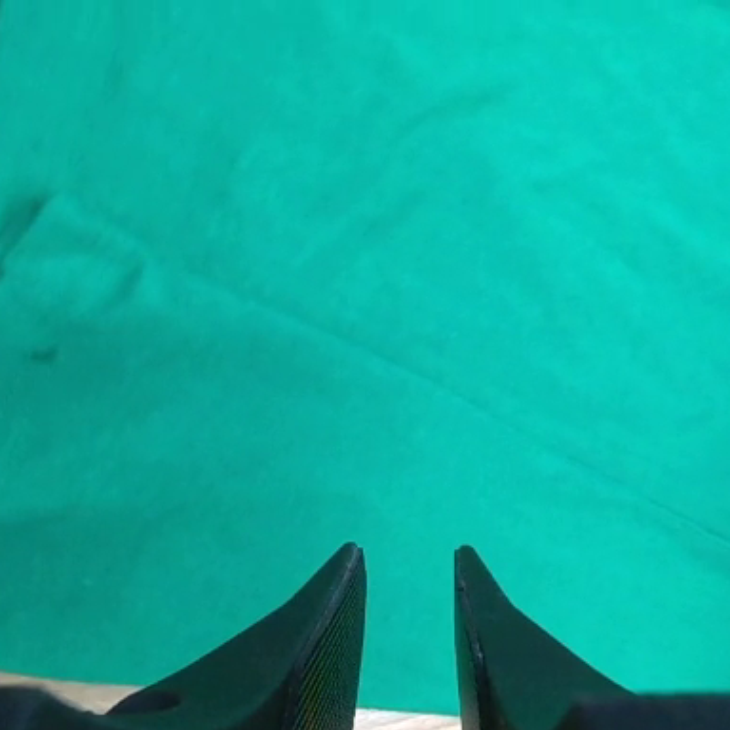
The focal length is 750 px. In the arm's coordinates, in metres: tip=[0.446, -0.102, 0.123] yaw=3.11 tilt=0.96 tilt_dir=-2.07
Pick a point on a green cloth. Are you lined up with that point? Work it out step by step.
Green cloth: at (559, 286)
Spot straight below the gripper: (242, 511)
Error right in the picture: about 0.127 m
Error up in the picture: about 0.081 m
Picture right, in the arm's axes = (cos(yaw), sin(yaw)) = (cos(3.11), sin(3.11)) = (-1.000, 0.032)
Picture up, in the arm's axes = (-sin(yaw), cos(yaw)) = (-0.032, -1.000)
Move = error right * picture right + error up * picture up = 0.127 * (-1.000, 0.032) + 0.081 * (-0.032, -1.000) = (-0.130, -0.077) m
New position = tip + move = (0.446, -0.102) + (-0.130, -0.077) = (0.316, -0.179) m
Length of the move = sqrt((-0.130)^2 + (-0.077)^2) = 0.151 m
Lined up (within 0.02 m)? 0.151 >= 0.02, so no
